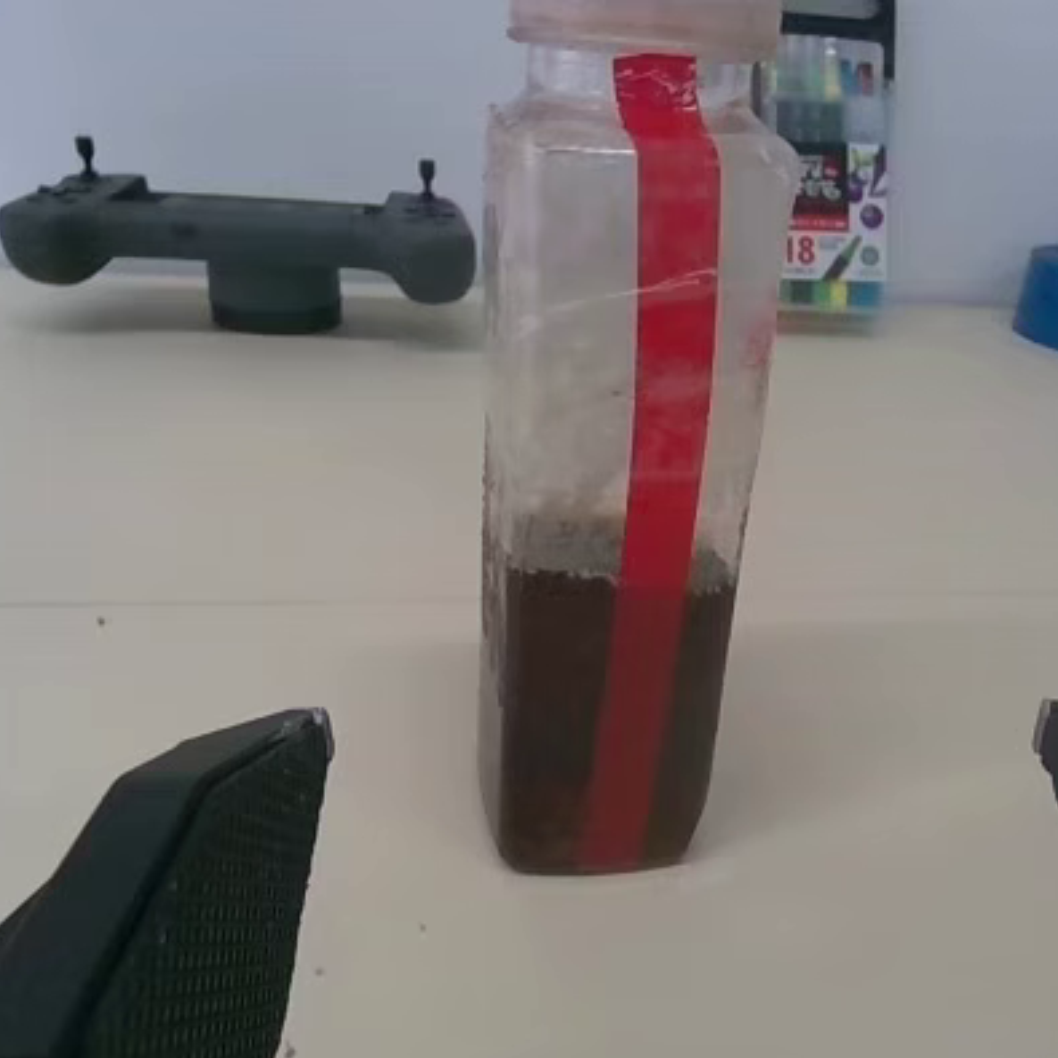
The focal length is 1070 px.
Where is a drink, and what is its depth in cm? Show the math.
Pixel: (598, 713)
Opposite edges: (484, 434), (758, 440)
Size in the image = sqrt((758 - 484)^2 + (440 - 434)^2) = 274 px
Actual size ≈ 4.8 cm
Depth = focal length * actual size / size in the image = 1070 * 4.8 / 274 = 18.7 cm
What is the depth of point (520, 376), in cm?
17.6
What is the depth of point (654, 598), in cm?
19.1
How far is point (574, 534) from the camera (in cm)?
18.5
